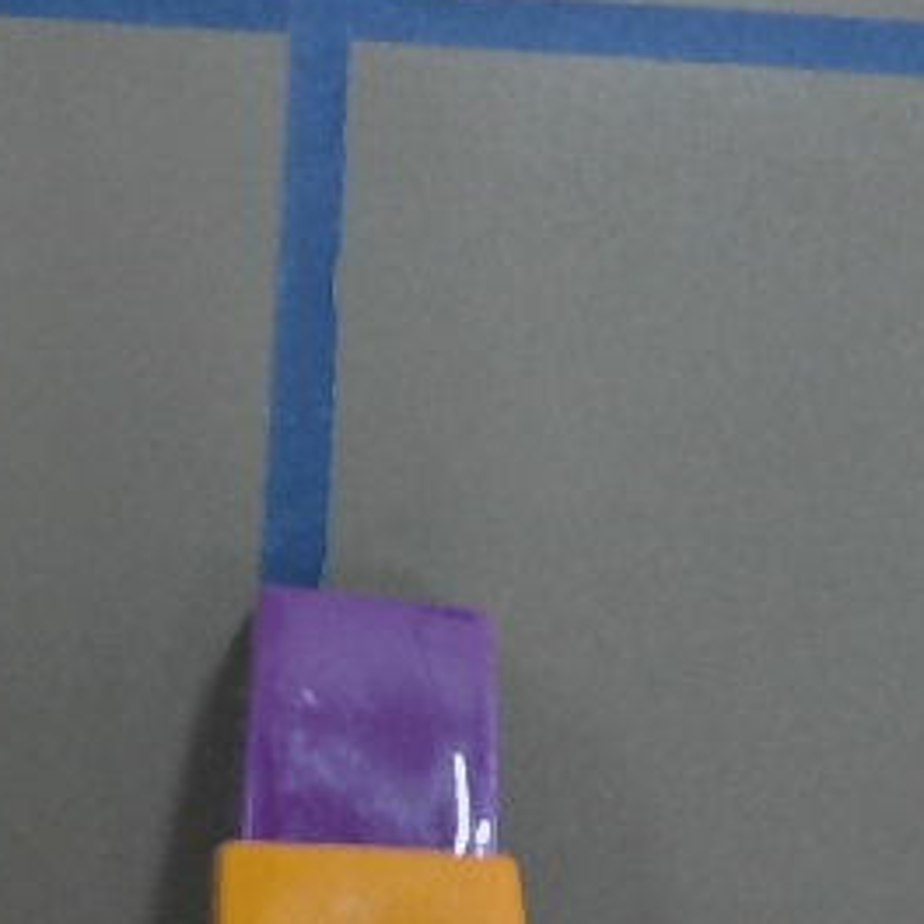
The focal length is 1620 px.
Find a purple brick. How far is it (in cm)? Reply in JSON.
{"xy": [369, 687], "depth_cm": 21.0}
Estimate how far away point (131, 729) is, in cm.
22.8
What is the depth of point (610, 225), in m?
0.254
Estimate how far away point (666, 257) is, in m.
0.253
